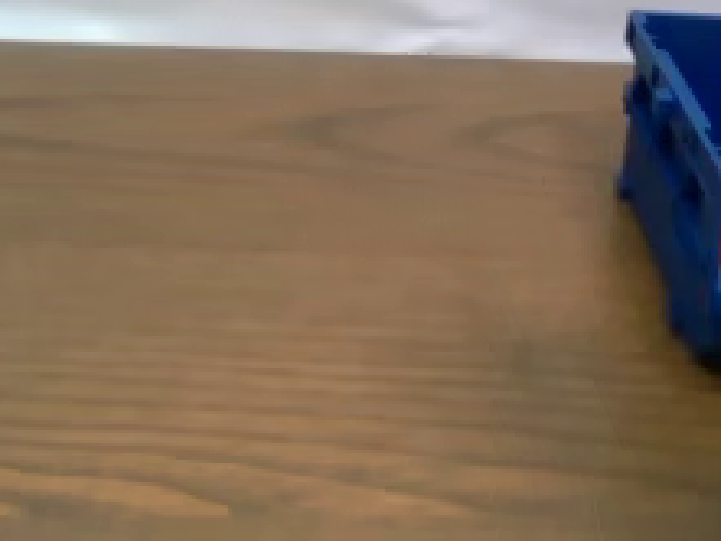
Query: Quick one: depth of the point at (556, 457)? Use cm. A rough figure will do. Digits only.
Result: 35
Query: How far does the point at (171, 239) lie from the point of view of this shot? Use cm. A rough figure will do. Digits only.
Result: 45
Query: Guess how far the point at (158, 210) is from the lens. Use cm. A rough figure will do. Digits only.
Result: 47
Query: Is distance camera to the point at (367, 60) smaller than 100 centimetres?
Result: Yes
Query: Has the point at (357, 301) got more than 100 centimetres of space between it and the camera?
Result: No
